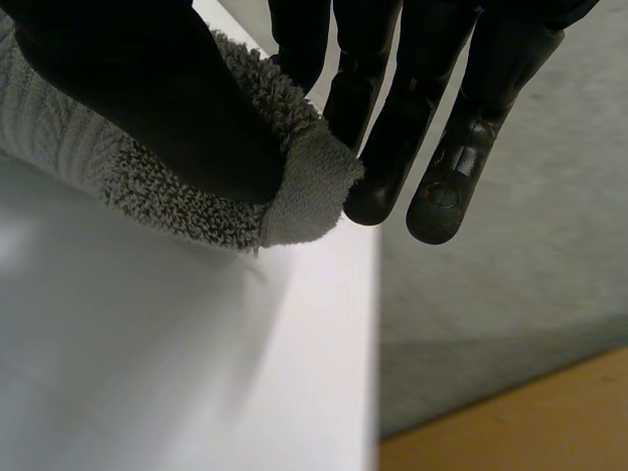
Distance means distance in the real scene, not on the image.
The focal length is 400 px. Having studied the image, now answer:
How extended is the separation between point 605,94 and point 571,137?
67 millimetres

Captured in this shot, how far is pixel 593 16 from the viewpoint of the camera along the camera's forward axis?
502mm

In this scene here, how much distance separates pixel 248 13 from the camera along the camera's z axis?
1.831ft

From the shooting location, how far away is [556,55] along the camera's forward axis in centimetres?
53.0

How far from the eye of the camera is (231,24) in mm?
546

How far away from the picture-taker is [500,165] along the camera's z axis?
0.627 m

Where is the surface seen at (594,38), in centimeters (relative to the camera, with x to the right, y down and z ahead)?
(36.5, -25.6, 51.4)

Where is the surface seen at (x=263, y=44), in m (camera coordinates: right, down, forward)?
(-0.074, -0.280, 0.576)

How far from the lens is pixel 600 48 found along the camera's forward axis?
51.8 cm

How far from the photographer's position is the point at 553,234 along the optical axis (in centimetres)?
67.5

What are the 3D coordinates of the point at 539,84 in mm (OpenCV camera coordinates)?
(316, -212, 552)

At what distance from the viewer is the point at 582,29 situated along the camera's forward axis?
0.512 m

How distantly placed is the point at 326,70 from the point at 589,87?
1.197ft

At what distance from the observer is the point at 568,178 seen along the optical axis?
61.7 centimetres
